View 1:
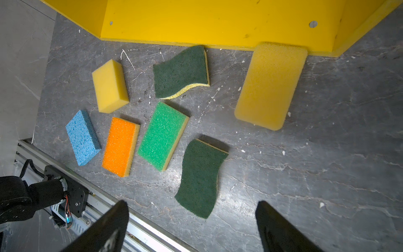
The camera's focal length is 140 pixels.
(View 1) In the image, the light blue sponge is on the left.
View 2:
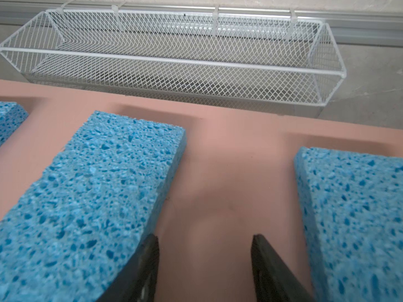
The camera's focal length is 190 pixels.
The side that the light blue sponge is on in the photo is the right.
